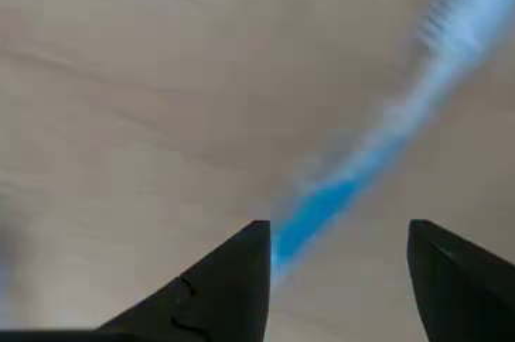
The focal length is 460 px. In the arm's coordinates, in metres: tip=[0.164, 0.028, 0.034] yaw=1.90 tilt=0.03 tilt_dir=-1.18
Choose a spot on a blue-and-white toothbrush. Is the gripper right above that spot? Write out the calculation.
Blue-and-white toothbrush: at (385, 143)
Where the gripper would land: (331, 170)
Error right in the picture ~ 0.017 m
Error up in the picture ~ 0.010 m
Picture right, in the arm's axes = (cos(yaw), sin(yaw)) = (cos(1.90), sin(1.90)) = (-0.323, 0.946)
Picture up, in the arm's axes = (-sin(yaw), cos(yaw)) = (-0.946, -0.323)
Move = error right * picture right + error up * picture up = 0.017 * (-0.323, 0.946) + 0.010 * (-0.946, -0.323) = (-0.015, 0.013) m
Goal = tip + move = (0.164, 0.028) + (-0.015, 0.013) = (0.149, 0.041) m
Distance to move = sqrt((-0.015)**2 + 0.013**2) = 0.01985 m
Lined up (within 0.02 m)? 0.01985 < 0.02, so yes
